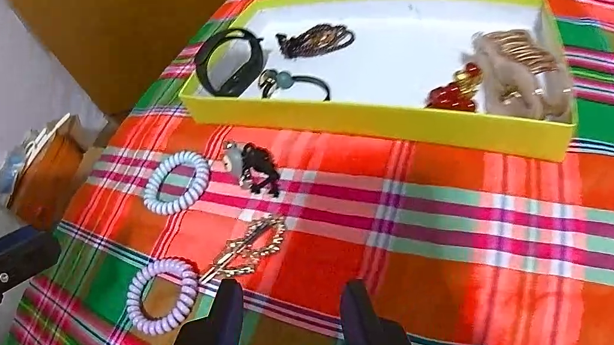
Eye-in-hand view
### Tell me how wide the small dark trinket at 243,160 is.
Approximately 0.035 m.

### Please give distance of the small dark trinket at 243,160 from the black hair elastic at 249,70.
Approximately 0.108 m.

